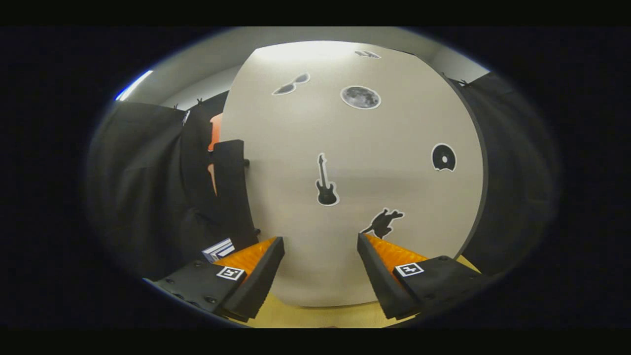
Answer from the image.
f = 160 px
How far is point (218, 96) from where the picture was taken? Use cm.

80.0 cm

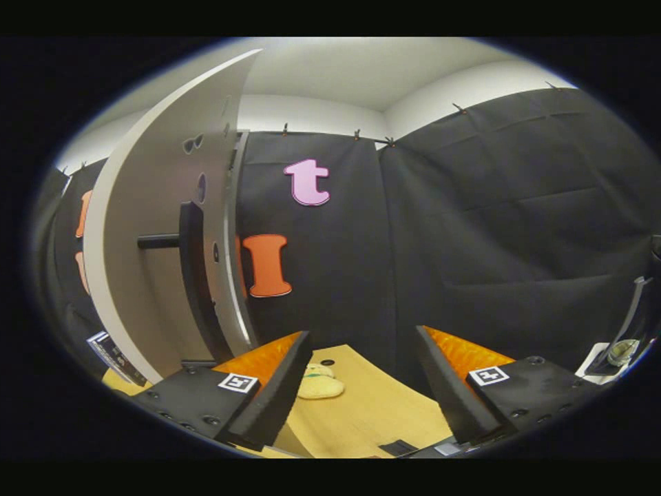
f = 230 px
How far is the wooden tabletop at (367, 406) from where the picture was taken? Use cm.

47.3 cm

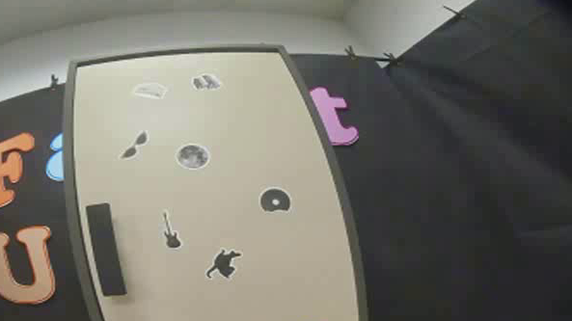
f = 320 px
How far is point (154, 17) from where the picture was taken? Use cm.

186.4 cm

